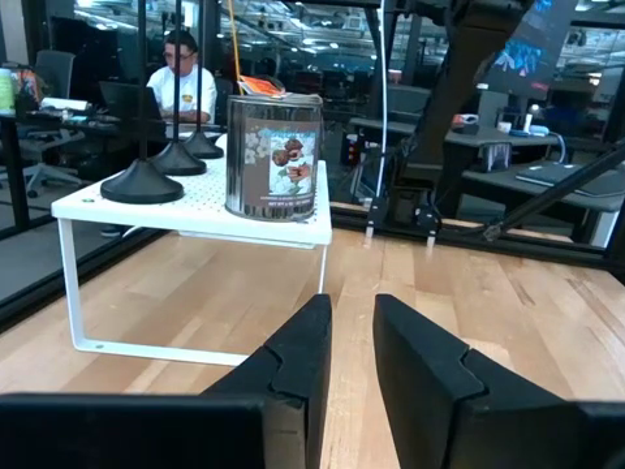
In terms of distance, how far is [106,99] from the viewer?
89.61 inches

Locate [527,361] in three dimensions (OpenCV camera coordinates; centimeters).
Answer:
(21.8, 12.8, 42.3)

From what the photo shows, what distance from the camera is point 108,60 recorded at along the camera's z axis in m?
3.28

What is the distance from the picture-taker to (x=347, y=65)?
3.14 metres

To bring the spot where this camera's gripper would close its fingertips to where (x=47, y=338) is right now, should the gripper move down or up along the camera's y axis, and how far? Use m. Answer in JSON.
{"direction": "down", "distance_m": 0.074}

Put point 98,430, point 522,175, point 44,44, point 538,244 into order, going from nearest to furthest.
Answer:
point 98,430 < point 538,244 < point 522,175 < point 44,44

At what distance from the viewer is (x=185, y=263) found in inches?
21.95

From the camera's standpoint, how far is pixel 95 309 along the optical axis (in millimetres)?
433

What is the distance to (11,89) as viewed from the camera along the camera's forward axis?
6.781 feet

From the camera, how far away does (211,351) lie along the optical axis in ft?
1.27

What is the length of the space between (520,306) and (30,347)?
539mm

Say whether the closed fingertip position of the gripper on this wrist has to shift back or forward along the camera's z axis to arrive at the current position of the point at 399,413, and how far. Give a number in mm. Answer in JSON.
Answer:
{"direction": "back", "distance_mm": 28}

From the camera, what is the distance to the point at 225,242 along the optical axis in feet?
2.11

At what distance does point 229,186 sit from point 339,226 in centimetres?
43.6

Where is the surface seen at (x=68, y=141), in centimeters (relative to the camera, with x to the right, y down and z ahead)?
(-154.8, -59.0, 265.3)

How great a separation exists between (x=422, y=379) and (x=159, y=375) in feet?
1.07

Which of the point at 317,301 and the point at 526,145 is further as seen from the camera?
the point at 526,145

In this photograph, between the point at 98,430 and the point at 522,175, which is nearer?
the point at 98,430

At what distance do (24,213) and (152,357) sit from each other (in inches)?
106.94

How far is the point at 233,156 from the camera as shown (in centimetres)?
33.8

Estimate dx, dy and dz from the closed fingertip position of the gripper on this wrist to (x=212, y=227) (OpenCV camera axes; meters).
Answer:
(-0.088, -0.026, 0.220)

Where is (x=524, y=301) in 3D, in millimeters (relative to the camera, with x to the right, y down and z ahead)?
(279, 88, 552)

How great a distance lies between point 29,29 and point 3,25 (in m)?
0.18

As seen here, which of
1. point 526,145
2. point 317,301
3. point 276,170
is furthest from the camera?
point 526,145

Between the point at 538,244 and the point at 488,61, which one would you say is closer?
the point at 488,61

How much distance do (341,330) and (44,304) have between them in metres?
0.31

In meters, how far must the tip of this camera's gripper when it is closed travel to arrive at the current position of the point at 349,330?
0.35
